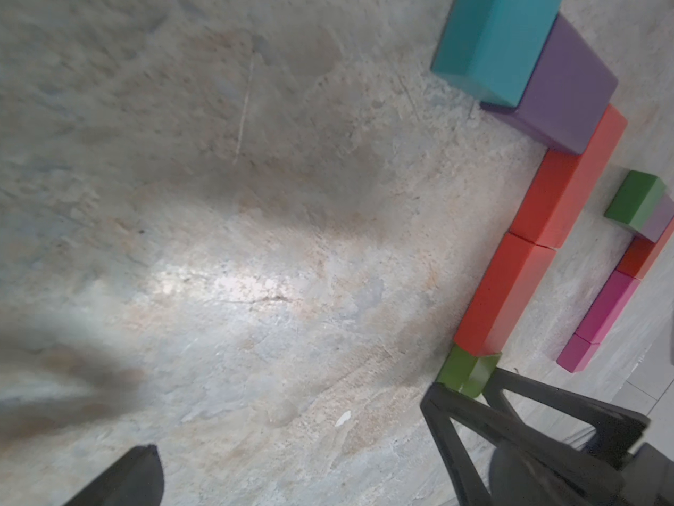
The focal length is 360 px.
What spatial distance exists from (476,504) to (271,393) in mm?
94

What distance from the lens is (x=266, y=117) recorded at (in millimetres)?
85

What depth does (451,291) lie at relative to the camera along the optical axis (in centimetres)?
17.0

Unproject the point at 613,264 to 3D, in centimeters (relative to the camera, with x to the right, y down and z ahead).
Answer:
(22.2, 0.9, 29.3)

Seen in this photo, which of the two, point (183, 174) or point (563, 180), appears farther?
point (563, 180)

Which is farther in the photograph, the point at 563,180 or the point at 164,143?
the point at 563,180

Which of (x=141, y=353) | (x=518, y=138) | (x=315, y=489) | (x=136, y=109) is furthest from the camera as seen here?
(x=315, y=489)

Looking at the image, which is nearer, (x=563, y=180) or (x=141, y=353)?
(x=141, y=353)

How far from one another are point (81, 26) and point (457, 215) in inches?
5.09

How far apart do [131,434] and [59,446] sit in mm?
17

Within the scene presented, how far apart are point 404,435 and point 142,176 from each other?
19.5 cm

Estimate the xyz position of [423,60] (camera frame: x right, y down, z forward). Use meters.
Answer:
(0.025, -0.052, 0.104)

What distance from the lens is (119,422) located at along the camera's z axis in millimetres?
98

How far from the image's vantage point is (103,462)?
0.10 meters

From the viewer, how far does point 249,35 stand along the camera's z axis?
7.6 cm

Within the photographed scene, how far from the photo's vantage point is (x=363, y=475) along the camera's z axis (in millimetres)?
201

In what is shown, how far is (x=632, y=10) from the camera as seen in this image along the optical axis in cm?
15.4

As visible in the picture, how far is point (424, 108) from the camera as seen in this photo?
0.370 ft

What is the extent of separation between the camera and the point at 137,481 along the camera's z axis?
81 millimetres

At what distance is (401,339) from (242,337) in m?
0.08

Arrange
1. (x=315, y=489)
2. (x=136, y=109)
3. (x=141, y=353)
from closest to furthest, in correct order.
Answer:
1. (x=136, y=109)
2. (x=141, y=353)
3. (x=315, y=489)

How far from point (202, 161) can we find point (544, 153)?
15.2cm

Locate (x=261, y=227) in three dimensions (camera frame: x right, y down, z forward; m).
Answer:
(-0.021, -0.007, 0.098)
